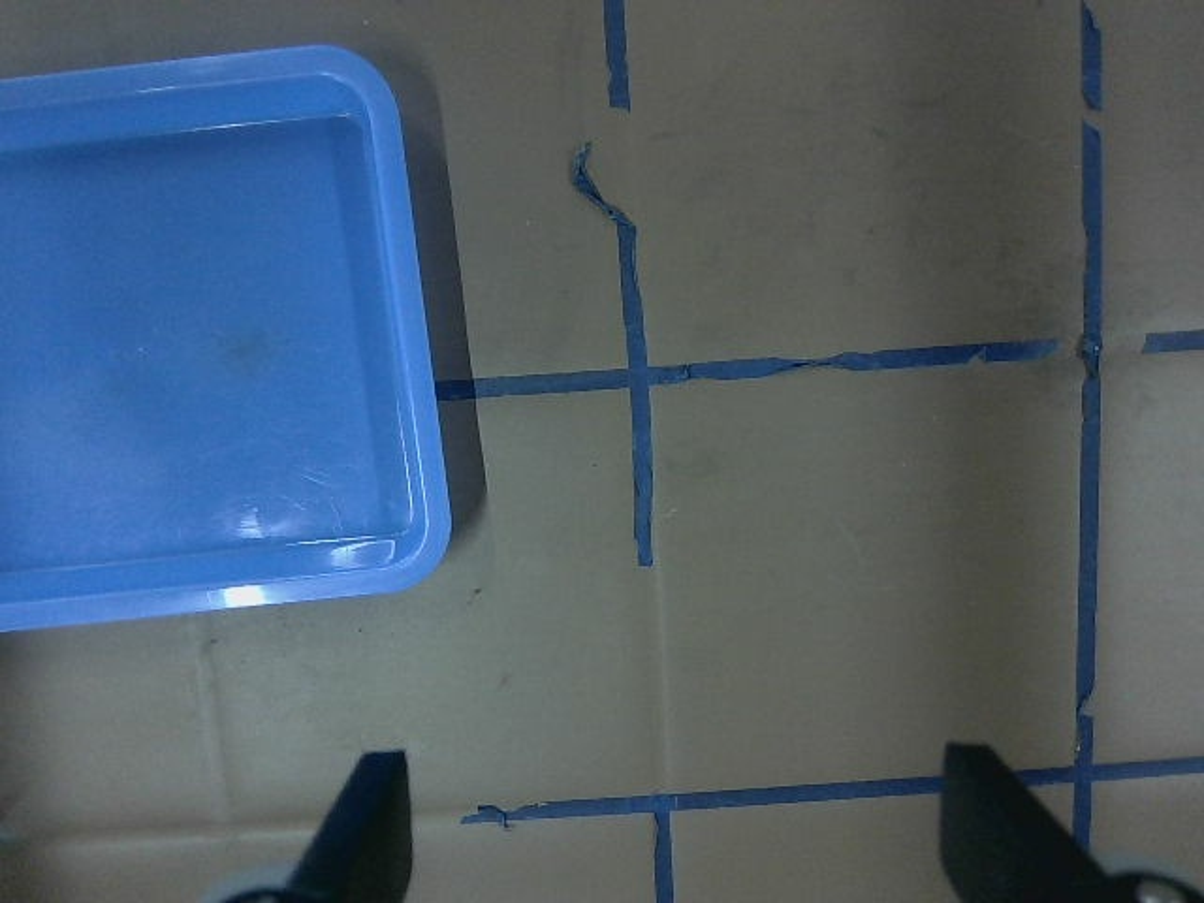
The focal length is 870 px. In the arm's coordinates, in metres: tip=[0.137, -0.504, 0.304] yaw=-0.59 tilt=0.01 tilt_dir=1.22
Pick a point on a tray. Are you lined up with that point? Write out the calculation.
Tray: pixel (422, 339)
Spot straight below the gripper: (632, 514)
Gap right in the picture ≈ -0.102 m
Gap up in the picture ≈ 0.093 m
Picture right, in the arm's axes = (cos(yaw), sin(yaw)) = (cos(-0.59), sin(-0.59)) = (0.831, -0.556)
Picture up, in the arm's axes = (-sin(yaw), cos(yaw)) = (0.556, 0.831)
Move = gap right × picture right + gap up × picture up = -0.102 × (0.831, -0.556) + 0.093 × (0.556, 0.831) = (-0.033, 0.134) m
Target = tip + move = (0.137, -0.504) + (-0.033, 0.134) = (0.104, -0.370) m
Length of the move = √((-0.033)² + 0.134²) = 0.138 m
Lined up (within 0.02 m)? 0.138 ≥ 0.02, so no
